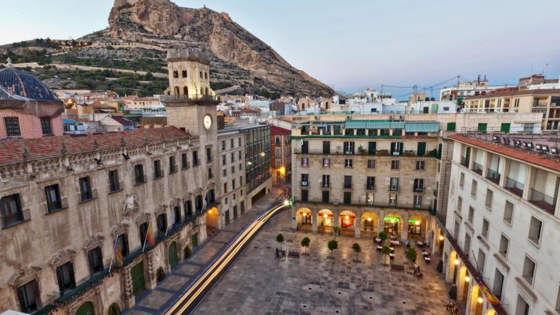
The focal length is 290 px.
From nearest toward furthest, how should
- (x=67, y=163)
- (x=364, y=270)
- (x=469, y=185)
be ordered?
(x=67, y=163), (x=469, y=185), (x=364, y=270)

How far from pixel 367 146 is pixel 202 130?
25180mm

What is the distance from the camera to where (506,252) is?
2206 centimetres

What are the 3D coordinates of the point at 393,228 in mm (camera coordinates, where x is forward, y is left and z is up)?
(47081, -18526, -11484)

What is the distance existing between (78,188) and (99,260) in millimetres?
7552

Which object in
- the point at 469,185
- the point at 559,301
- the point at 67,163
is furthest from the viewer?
the point at 469,185

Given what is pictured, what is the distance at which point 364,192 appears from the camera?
1769 inches

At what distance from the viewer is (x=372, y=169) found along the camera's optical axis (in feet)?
145

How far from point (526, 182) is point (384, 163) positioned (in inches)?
932

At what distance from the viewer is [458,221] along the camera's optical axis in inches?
1271

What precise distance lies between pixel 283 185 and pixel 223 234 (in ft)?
95.7

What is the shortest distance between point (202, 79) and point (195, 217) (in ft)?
67.2

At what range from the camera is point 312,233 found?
159 feet

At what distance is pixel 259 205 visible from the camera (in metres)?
62.2

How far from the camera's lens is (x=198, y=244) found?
43.7 meters

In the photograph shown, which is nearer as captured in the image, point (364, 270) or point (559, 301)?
point (559, 301)

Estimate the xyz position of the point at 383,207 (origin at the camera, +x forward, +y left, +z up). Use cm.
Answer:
(4454, -1602, -763)

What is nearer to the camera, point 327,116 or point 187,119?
point 187,119

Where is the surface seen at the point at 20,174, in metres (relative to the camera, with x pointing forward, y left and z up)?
(20.48, 18.71, -1.25)

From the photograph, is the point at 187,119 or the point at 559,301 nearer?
the point at 559,301

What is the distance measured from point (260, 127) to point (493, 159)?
44510mm

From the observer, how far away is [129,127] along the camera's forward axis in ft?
182

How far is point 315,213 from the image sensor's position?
4764cm
